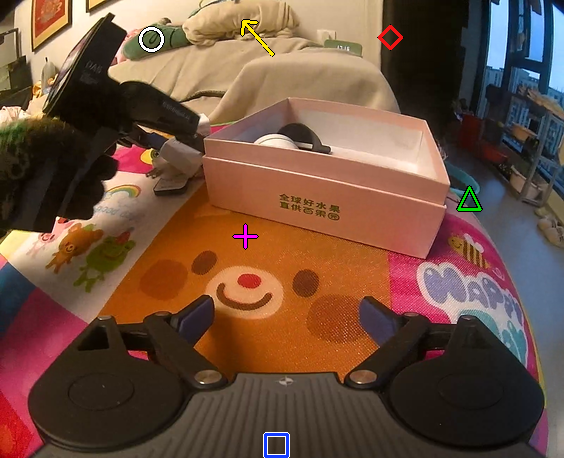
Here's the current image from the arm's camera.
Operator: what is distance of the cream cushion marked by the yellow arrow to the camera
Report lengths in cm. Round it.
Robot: 78 cm
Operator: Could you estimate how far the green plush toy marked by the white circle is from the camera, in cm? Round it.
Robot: 83 cm
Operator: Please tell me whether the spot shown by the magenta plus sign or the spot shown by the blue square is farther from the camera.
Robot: the spot shown by the magenta plus sign
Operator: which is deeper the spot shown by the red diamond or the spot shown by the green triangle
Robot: the spot shown by the green triangle
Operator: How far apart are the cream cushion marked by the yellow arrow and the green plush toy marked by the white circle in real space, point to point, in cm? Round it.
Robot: 45 cm
